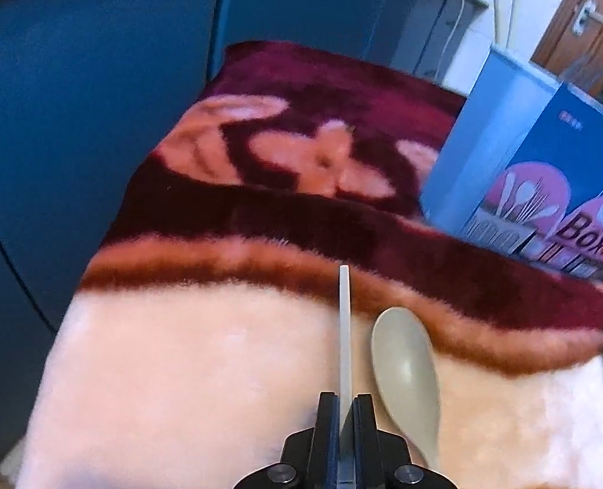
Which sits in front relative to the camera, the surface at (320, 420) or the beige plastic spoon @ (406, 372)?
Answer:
the surface at (320, 420)
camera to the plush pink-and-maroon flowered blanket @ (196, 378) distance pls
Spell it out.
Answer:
twelve centimetres
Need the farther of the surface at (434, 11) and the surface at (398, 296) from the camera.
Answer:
the surface at (434, 11)
